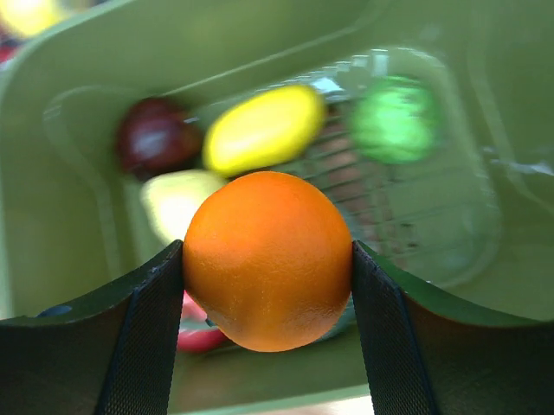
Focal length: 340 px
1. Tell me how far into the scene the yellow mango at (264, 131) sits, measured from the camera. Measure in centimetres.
29.5 centimetres
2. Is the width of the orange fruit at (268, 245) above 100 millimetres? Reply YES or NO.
NO
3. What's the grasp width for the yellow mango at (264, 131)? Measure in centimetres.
6.4 centimetres
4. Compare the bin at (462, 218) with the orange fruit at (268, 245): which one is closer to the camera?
the orange fruit
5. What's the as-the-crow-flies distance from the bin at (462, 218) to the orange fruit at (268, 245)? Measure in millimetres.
254 millimetres
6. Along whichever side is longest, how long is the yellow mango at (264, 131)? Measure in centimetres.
11.7 centimetres
